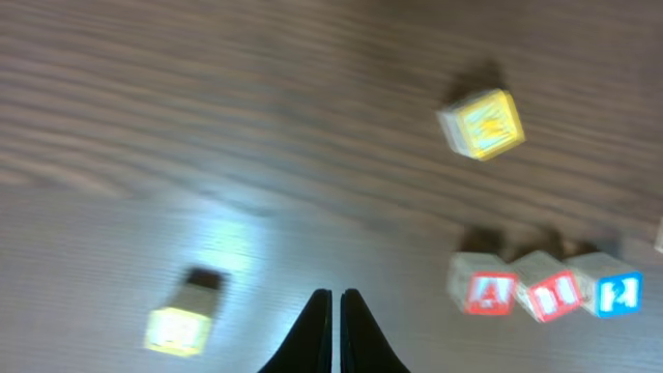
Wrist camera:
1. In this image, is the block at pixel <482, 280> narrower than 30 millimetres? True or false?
false
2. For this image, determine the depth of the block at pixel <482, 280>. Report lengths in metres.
0.211
